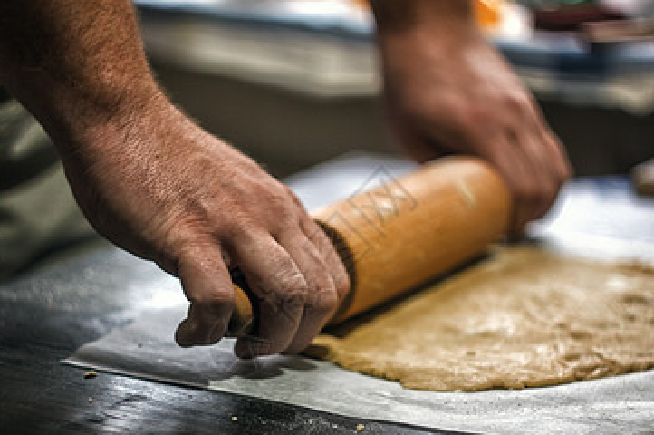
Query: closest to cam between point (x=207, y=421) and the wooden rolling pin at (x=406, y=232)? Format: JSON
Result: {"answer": "point (x=207, y=421)"}
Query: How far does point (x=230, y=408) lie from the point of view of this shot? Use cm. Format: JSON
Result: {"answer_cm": 88.7}
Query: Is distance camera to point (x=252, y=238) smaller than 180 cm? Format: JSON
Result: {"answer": true}
